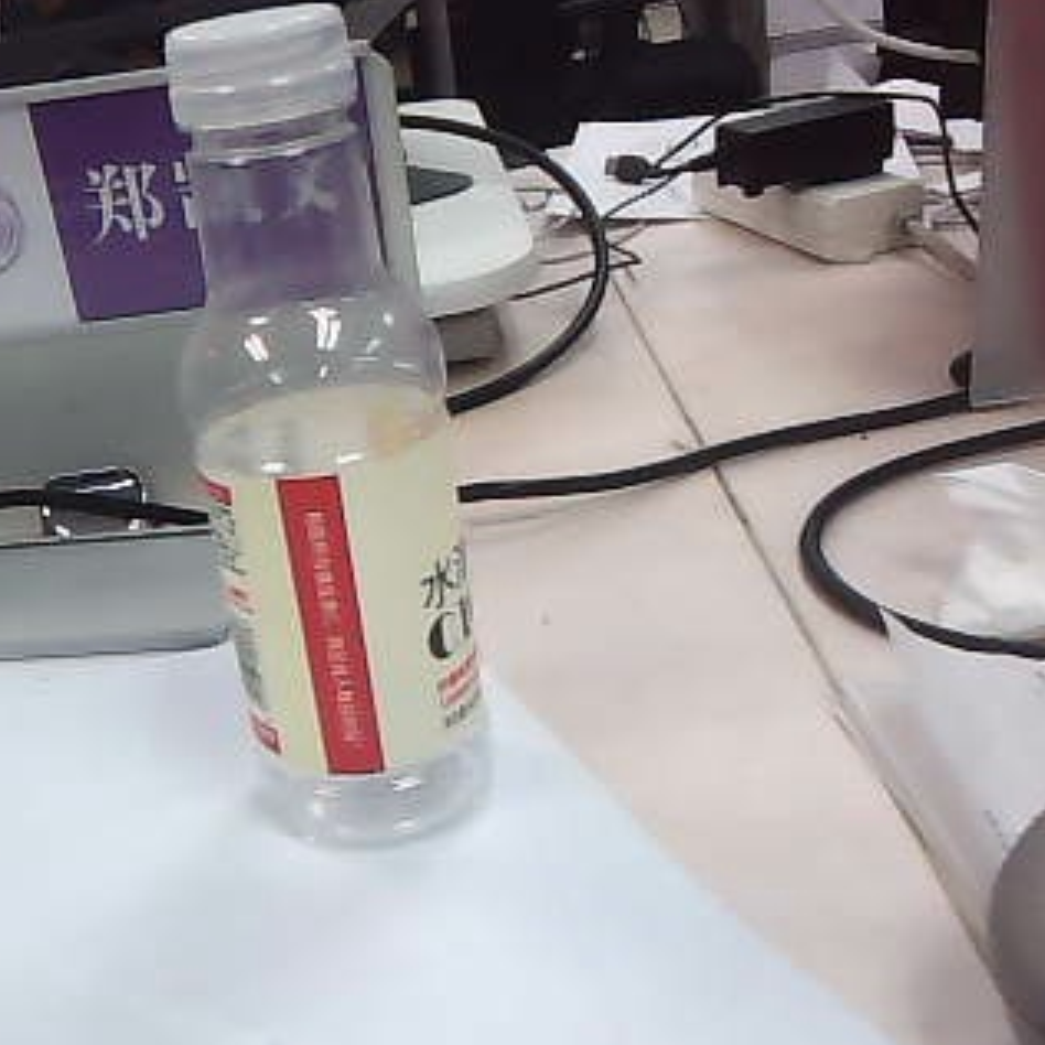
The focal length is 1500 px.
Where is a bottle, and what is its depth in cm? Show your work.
Location: (322, 454)
Edge pixels: (260, 10), (379, 838)
Apparent span = √((379 − 260)² + (838 − 10)²) = 837 px
Physical span ≈ 20.0 cm
Distance from the camera = focal length × physical span ÷ apparent span = 1500 × 20.0 ÷ 837 = 35.8 cm
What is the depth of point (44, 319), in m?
0.569
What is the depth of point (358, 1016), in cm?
33.9
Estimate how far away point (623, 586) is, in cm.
50.3
